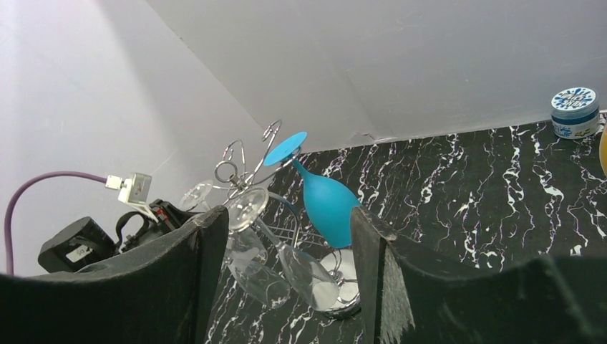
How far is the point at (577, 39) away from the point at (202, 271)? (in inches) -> 26.9 in or so.
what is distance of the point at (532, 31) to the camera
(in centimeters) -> Estimated at 52.7 cm.
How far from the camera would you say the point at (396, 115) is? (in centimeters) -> About 79.2 cm.
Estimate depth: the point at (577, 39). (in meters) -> 0.510 m or so.
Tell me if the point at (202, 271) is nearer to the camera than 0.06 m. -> No.
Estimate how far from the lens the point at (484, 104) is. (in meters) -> It's roughly 0.666 m from the lens.
